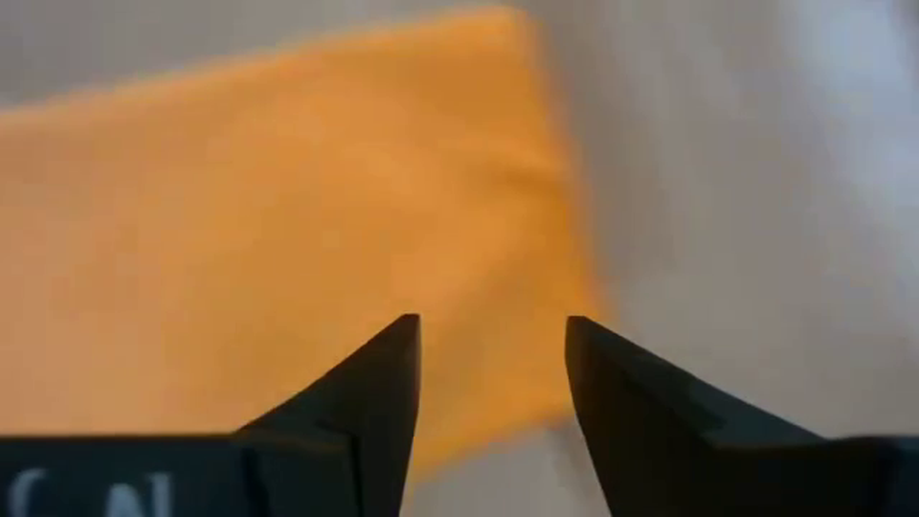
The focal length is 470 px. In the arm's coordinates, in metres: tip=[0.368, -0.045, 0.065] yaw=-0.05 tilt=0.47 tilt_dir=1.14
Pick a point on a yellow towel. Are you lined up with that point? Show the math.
Yellow towel: pixel (260, 201)
Where the gripper would land: (454, 321)
Offset right in the picture ≈ -0.072 m
Offset up in the picture ≈ 0.044 m
Picture right, in the arm's axes = (cos(yaw), sin(yaw)) = (cos(-0.05), sin(-0.05)) = (0.999, -0.050)
Picture up, in the arm's axes = (-sin(yaw), cos(yaw)) = (0.050, 0.999)
Move = offset right · picture right + offset up · picture up = -0.072 · (0.999, -0.050) + 0.044 · (0.050, 0.999) = (-0.070, 0.048) m
Target = tip + move = (0.368, -0.045) + (-0.070, 0.048) = (0.298, 0.003) m
Distance to move = √((-0.070)² + 0.048²) = 0.085 m
Lined up (within 0.02 m)? 0.085 ≥ 0.02, so no
